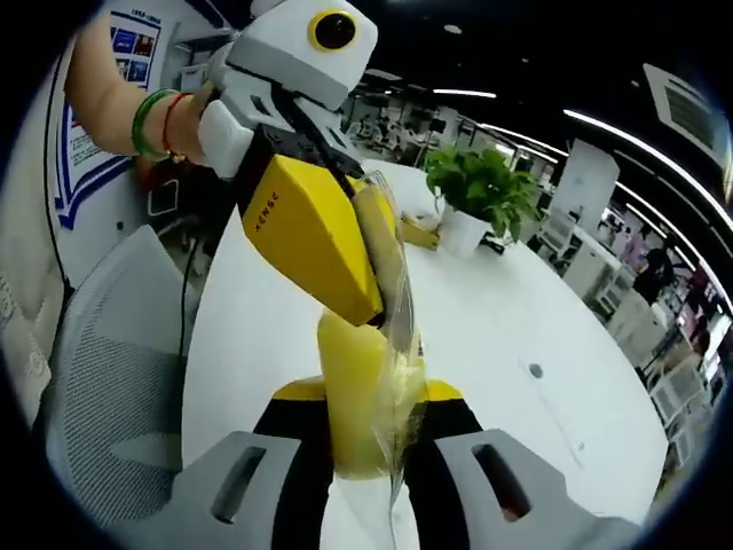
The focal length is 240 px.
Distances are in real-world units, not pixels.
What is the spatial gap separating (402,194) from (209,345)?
96.7cm

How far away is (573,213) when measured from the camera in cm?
355.7

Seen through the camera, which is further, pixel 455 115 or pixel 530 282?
pixel 455 115

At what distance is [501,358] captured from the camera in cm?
39.4

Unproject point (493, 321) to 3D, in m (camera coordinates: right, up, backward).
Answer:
(0.276, -0.111, -0.478)

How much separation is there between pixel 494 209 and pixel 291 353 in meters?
0.573

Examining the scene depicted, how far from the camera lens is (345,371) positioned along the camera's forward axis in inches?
2.94

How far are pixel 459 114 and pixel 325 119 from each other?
6.041 metres

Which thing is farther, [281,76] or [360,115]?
[360,115]

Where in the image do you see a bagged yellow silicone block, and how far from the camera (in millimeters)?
(364, 395), 71 millimeters

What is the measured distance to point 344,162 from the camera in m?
0.089

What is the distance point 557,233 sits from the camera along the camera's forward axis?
2.406 meters

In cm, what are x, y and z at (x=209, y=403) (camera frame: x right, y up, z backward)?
(-20.1, -16.7, -22.2)

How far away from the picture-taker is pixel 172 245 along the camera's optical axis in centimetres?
146.3

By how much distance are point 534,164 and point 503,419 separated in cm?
591.2

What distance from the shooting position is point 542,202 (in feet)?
12.887

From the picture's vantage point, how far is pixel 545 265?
856mm

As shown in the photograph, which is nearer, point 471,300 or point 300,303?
point 300,303
